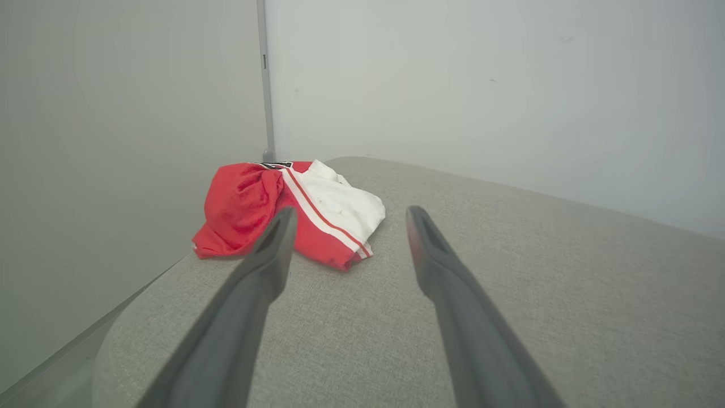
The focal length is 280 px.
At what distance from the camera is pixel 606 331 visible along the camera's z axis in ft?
0.758

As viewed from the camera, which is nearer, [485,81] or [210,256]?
[210,256]

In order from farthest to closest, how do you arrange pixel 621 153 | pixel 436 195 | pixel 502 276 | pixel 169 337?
pixel 621 153, pixel 436 195, pixel 502 276, pixel 169 337

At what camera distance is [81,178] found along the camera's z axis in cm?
47.4

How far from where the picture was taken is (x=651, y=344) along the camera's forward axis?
220mm

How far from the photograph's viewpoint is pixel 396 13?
2.012 ft

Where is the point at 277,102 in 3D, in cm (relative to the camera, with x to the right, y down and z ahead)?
(-25.2, -28.3, 84.2)

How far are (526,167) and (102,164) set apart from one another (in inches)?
34.50

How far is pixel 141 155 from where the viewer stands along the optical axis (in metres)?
0.561

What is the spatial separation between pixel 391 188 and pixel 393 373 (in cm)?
28.2

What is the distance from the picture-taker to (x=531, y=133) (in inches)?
23.69

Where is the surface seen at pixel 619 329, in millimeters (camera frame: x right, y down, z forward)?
(230, 119, 232)

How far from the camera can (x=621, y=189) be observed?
0.572 meters

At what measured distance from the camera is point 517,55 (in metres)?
0.555

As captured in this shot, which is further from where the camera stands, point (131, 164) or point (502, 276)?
point (131, 164)

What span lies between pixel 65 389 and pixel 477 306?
0.799 metres

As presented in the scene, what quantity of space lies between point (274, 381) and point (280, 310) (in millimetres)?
59

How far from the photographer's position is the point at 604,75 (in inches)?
20.04

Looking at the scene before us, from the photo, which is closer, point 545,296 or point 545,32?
point 545,296

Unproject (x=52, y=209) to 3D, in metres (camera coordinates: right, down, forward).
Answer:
(-0.523, 0.023, 0.443)

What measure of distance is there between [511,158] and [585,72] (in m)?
0.213

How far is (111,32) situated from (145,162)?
0.245 metres

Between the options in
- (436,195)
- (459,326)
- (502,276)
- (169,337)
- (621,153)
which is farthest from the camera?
(621,153)
